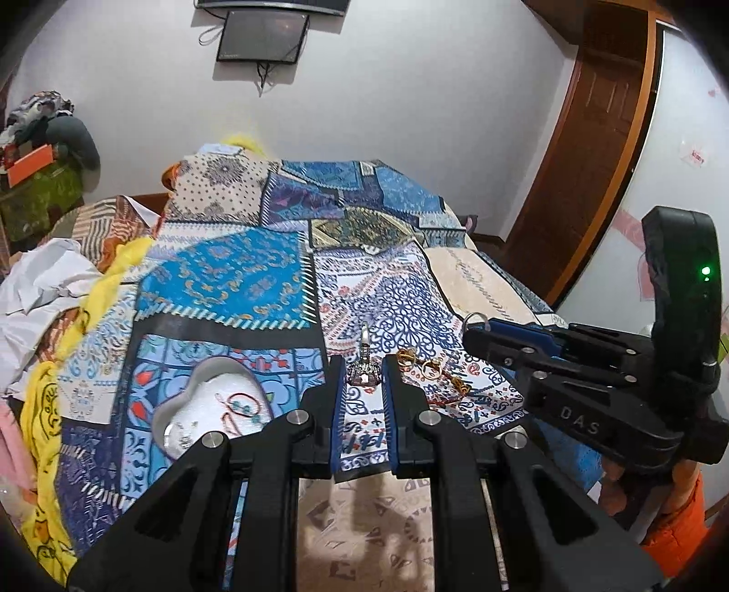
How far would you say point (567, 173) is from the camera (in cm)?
144.9

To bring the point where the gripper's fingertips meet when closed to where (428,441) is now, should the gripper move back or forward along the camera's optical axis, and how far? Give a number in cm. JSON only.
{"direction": "back", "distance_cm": 5.9}

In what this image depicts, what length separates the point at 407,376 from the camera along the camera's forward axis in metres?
0.233

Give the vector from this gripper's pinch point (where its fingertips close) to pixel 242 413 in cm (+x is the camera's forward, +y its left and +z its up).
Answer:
(5.1, 9.1, -5.4)

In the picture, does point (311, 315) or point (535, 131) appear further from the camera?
point (535, 131)

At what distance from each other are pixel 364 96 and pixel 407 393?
1.565 meters

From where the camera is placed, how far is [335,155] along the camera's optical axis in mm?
1422

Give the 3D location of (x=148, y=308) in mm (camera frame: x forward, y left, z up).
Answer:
(242, 240, -16)

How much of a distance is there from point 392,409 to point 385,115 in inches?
63.71

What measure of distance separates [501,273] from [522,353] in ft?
1.267

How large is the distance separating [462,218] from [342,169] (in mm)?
1123

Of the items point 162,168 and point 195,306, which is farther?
point 162,168

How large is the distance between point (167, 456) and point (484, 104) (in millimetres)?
2045

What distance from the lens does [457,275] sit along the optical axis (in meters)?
0.434

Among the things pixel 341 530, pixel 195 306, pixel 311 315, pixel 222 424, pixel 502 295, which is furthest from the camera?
pixel 502 295

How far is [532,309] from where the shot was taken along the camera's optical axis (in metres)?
0.400

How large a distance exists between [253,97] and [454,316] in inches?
55.52

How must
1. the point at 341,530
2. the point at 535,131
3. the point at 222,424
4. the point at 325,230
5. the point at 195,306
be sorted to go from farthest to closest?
1. the point at 535,131
2. the point at 325,230
3. the point at 195,306
4. the point at 222,424
5. the point at 341,530

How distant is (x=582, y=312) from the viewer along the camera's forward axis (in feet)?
3.366

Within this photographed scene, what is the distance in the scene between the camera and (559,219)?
1564 millimetres

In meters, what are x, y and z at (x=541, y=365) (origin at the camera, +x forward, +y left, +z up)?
(0.118, -0.089, -0.036)

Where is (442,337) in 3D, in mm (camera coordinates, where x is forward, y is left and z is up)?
(279, -79, -45)

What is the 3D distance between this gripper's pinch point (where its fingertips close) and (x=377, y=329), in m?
0.134

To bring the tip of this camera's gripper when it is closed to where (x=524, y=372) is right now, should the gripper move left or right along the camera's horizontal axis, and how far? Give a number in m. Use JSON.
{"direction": "right", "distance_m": 0.077}

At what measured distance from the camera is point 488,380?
9.24 inches

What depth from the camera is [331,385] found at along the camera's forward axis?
97 mm

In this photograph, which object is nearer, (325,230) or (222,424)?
(222,424)
